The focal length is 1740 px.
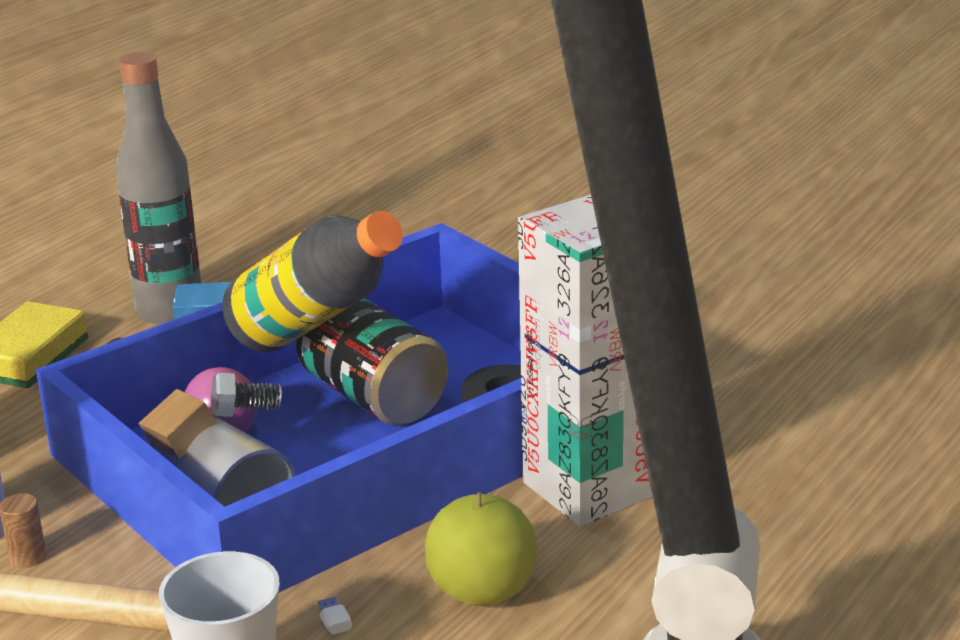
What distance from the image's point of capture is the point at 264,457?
123.8cm

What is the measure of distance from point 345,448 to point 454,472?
119mm

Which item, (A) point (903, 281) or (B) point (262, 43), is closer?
(A) point (903, 281)

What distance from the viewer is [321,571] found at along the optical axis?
46.58 inches

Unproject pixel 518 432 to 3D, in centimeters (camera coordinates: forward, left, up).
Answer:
(125.9, -2.8, -8.2)

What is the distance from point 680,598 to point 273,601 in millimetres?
242

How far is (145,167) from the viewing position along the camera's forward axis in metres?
1.439

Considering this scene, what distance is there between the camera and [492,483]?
4.138 ft

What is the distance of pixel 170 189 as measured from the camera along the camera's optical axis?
1.452 m

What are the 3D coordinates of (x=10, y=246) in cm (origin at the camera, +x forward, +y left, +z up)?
(165.2, 44.6, 7.0)

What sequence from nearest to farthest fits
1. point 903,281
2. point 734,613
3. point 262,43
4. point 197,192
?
point 734,613 < point 903,281 < point 197,192 < point 262,43

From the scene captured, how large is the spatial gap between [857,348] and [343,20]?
1.004 m

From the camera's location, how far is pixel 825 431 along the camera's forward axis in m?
1.323

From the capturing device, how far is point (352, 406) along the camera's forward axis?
53.91 inches

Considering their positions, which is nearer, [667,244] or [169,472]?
[667,244]

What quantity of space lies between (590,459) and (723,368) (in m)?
0.250

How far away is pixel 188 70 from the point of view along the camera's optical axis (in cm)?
206.7
